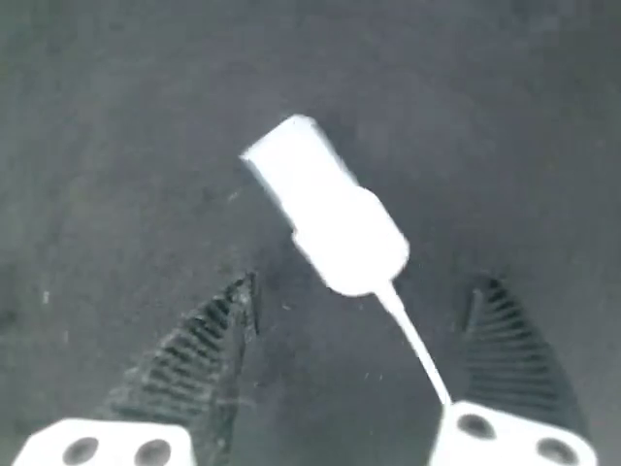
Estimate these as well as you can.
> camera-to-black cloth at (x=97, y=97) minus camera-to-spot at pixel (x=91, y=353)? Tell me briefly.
My estimate is -2.5cm.
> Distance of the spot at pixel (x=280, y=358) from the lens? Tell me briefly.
Depth: 14.1cm.
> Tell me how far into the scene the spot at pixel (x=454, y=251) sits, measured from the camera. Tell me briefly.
13.2cm.
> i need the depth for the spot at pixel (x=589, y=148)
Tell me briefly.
I'd say 12.4cm.
